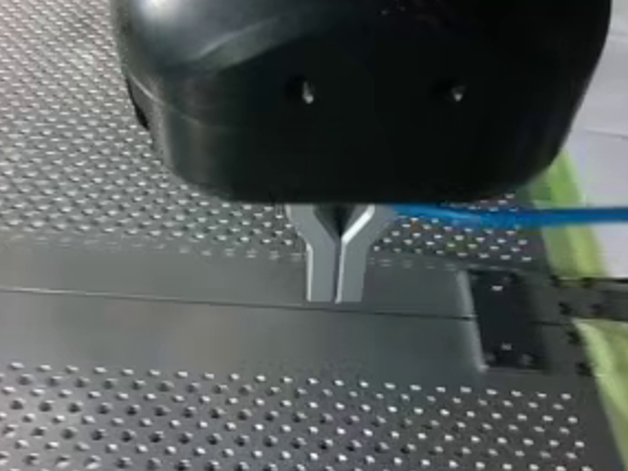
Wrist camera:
(1) At what distance from the camera does the surface at x=60, y=342 appear? Report lengths in centimetres. Digits only.
Solution: 50.3
(2) how far the surface at x=221, y=430 from the surface at x=51, y=97
Report lengths in centimetres. Digits only.
Solution: 41.1
(3) Depth reading at the surface at x=51, y=97? Report lengths in centimetres. Digits only.
Solution: 69.0
